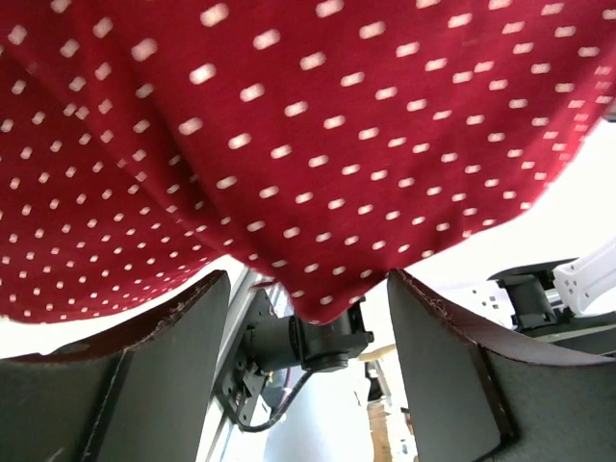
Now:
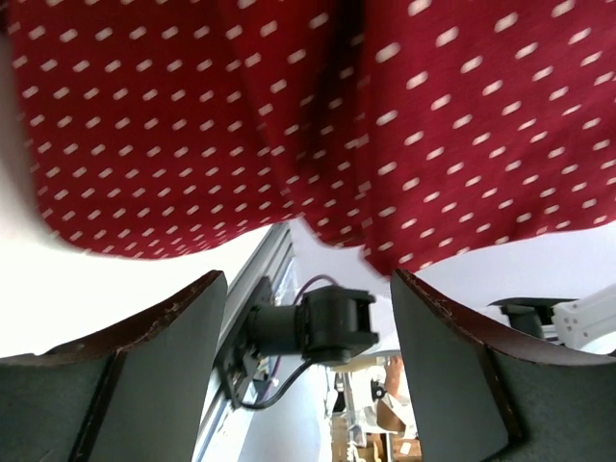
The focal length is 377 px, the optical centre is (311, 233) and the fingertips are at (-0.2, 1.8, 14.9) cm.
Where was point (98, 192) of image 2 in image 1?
[31, 273]
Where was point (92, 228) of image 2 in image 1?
[41, 303]
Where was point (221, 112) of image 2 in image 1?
[115, 179]
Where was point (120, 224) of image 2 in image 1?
[65, 293]
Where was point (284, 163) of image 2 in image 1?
[184, 216]
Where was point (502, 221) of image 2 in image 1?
[422, 236]
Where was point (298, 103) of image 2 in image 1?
[168, 164]
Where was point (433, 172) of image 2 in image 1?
[313, 213]
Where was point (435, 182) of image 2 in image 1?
[321, 222]
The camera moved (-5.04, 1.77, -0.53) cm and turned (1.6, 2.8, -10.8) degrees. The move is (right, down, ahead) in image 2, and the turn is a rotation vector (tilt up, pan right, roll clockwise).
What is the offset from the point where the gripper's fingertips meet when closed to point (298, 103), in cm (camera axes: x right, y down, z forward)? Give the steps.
Same point in image 1: (168, 164)
Lens distortion: small
Corrected for the turn = (168, 164) rotated by (-1.6, -2.8, 10.8) degrees = (162, 146)
Shift in x = 162 - 298 = -136 px
Pixels from centre = 162 - 311 = -149 px
Depth = (focal length × move right - pixels from centre × move ahead) / shift = (377 × (-5.04) - (-149) × (-0.53)) / (-136) = (-1900.08 - 78.97) / (-136) = -1979.05 / (-136) = 14.6 cm
Right of the camera = (x - centre x) × depth / focal length = (298 - 311) × 14.6 / 377 = -0.5 cm
Down from the camera = (y - centre y) × depth / focal length = (103 - 233) × 14.6 / 377 = -5.0 cm
Offset = (right, down, depth) - fingertips = (-0.5, -5.0, 14.6) - (-0.2, 1.8, 14.9) = (-0.3, -6.8, -0.3) cm
Between the fingers? no
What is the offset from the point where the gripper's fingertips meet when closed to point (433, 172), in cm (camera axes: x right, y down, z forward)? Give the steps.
Same point in image 1: (313, 213)
Lens distortion: small
Corrected for the turn = (313, 213) rotated by (-1.6, -2.8, 10.8) degrees = (297, 222)
Shift in x = 297 - 433 = -136 px
Pixels from centre = 297 - 311 = -14 px
Depth = (focal length × move right - pixels from centre × move ahead) / shift = (377 × (-5.04) - (-14) × (-0.53)) / (-136) = (-1900.08 - 7.42) / (-136) = -1907.5 / (-136) = 14.0 cm
Right of the camera = (x - centre x) × depth / focal length = (433 - 311) × 14.0 / 377 = 4.5 cm
Down from the camera = (y - centre y) × depth / focal length = (172 - 233) × 14.0 / 377 = -2.3 cm
Offset = (right, down, depth) - fingertips = (4.5, -2.3, 14.0) - (-0.2, 1.8, 14.9) = (4.7, -4.1, -0.9) cm
Between the fingers? no
